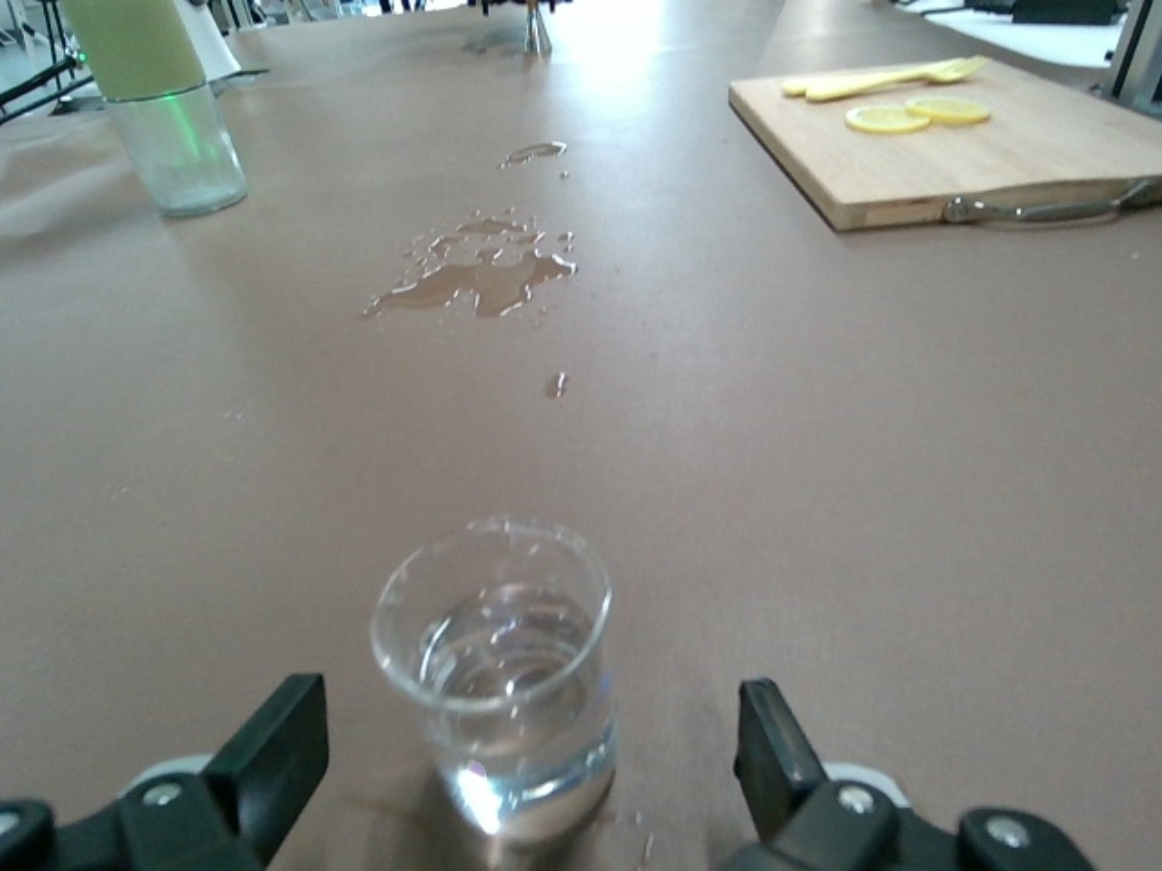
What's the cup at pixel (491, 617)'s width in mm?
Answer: The width across the cup at pixel (491, 617) works out to 52 mm.
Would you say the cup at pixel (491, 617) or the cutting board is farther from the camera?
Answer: Between the cup at pixel (491, 617) and the cutting board, the greater distance from the camera belongs to the cutting board.
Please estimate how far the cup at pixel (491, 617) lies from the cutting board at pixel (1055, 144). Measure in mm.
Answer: In the real scene, the cup at pixel (491, 617) and the cutting board at pixel (1055, 144) are separated by 475 mm, point to point.
